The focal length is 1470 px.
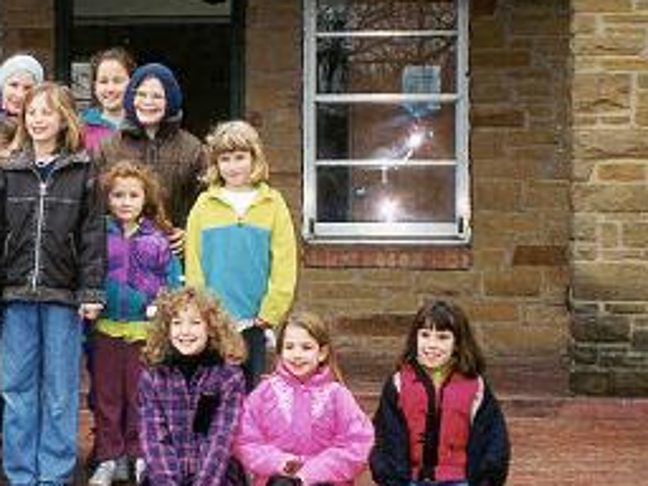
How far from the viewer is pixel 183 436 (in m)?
4.99

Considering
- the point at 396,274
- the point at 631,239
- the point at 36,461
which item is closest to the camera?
the point at 36,461

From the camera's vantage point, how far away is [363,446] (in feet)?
16.8

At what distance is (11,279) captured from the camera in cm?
519

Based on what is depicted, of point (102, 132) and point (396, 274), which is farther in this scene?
point (396, 274)

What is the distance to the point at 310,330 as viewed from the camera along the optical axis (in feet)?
16.7

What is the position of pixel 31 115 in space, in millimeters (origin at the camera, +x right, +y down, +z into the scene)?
(-1040, -453, 5174)

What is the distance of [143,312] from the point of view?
5407 mm

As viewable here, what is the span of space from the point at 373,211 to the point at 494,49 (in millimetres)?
1235

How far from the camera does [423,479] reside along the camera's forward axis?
5.14m

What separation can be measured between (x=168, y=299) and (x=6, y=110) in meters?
1.17

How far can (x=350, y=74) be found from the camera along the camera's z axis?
913 cm

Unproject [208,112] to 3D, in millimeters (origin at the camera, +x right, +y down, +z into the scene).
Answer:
(-826, -936, 10546)

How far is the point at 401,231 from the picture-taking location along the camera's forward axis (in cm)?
913

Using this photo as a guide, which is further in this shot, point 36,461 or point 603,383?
point 603,383

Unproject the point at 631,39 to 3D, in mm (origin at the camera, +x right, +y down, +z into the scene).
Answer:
(1494, -997, 7301)

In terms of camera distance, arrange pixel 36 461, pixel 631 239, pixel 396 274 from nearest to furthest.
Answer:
pixel 36 461 → pixel 631 239 → pixel 396 274

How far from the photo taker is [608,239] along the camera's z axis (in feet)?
24.1

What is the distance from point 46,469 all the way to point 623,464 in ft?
7.86

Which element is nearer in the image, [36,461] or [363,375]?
[36,461]

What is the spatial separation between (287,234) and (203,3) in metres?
4.48

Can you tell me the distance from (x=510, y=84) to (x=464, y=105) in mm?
297

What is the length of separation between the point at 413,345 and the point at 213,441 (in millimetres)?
776
